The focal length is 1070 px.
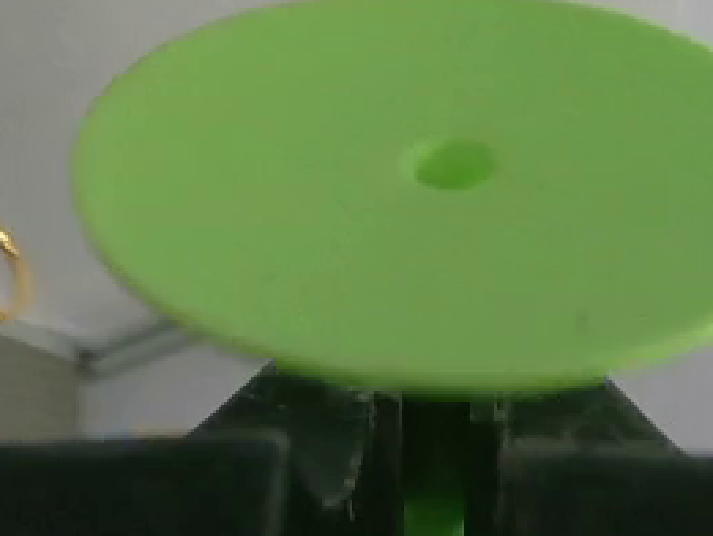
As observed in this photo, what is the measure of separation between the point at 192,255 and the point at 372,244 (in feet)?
0.05

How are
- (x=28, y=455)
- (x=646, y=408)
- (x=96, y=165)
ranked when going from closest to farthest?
(x=28, y=455), (x=96, y=165), (x=646, y=408)

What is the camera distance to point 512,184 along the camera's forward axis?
105mm

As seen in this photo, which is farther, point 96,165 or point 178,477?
point 96,165

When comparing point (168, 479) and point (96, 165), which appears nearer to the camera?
point (168, 479)

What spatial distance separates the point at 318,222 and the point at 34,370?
0.83 metres

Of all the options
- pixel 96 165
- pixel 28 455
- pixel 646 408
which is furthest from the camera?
pixel 646 408

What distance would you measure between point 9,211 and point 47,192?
3.2cm

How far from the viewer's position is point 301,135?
11.2cm

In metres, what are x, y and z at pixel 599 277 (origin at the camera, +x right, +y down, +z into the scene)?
(0.021, 0.001, 0.094)

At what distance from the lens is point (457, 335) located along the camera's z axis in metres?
0.09

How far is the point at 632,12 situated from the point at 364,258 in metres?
0.66

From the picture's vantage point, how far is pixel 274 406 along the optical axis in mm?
92

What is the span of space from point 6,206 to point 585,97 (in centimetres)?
69.2

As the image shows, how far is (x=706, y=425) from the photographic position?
0.80 meters

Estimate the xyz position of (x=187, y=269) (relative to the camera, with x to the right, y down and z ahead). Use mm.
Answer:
(-15, 0, 97)

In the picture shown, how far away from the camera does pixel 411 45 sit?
0.12 metres

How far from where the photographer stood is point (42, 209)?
76.9 centimetres

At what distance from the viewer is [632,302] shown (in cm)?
9.1

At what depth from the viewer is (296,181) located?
4.18 inches

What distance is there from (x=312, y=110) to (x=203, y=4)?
0.52 metres

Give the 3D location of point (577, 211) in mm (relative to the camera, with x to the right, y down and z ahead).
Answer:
(21, -5, 101)
